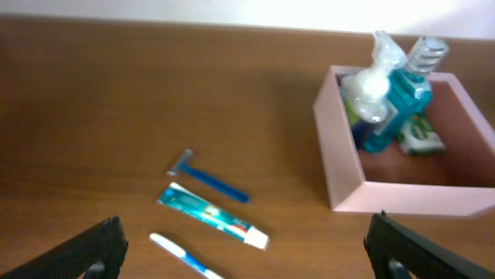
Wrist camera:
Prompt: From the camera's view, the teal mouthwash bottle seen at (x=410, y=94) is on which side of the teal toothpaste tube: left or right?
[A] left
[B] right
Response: [B] right

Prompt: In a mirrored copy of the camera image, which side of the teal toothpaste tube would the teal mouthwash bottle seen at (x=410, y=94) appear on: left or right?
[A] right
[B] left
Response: [B] left

